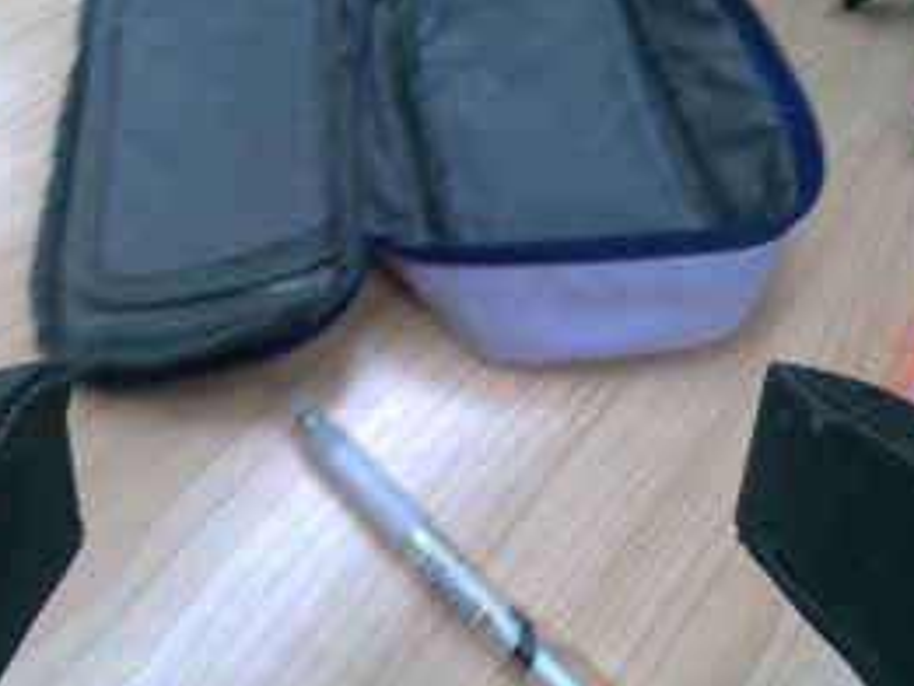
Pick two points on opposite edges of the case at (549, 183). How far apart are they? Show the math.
Real size ≈ 24.0 cm
Edge pixels: (54, 183), (821, 183)
Size in the image = 821 - 54 = 767 px
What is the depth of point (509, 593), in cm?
19.6
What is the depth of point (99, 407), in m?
0.219
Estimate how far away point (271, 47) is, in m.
0.255
